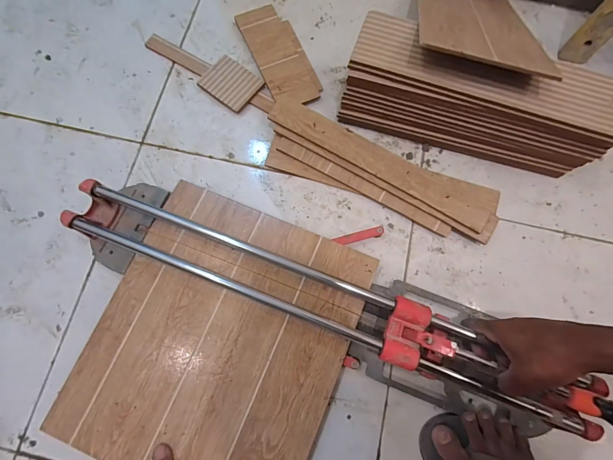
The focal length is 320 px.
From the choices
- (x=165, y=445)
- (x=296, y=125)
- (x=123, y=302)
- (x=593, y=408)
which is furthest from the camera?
(x=296, y=125)

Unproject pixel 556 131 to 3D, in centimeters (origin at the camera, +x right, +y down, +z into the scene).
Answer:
(36.1, -14.2, 45.9)

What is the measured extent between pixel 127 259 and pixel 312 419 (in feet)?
1.184

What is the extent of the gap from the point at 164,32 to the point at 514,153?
69.1cm

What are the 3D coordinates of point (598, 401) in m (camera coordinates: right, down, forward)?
(0.328, 0.193, 0.358)

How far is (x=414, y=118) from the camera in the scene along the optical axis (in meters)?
0.523

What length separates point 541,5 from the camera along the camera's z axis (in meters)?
0.658

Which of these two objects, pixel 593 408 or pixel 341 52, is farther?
pixel 341 52

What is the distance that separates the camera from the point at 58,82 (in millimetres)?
607

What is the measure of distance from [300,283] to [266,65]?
41.6 cm

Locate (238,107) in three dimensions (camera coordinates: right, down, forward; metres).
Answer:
(-0.124, -0.224, 0.581)

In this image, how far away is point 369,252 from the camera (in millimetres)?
519

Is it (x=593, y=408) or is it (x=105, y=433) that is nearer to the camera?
(x=593, y=408)

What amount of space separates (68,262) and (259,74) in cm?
46.3

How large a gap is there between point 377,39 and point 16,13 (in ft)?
2.438

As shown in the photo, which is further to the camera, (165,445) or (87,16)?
(87,16)

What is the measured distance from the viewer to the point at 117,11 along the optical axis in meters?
0.654

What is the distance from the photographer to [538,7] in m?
0.658

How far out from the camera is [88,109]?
593mm

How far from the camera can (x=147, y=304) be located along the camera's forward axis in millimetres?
470

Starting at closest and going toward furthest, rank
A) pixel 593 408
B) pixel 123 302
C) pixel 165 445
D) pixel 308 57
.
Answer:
pixel 593 408 < pixel 165 445 < pixel 123 302 < pixel 308 57

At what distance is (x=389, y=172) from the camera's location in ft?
1.706

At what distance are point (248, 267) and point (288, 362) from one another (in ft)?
0.488
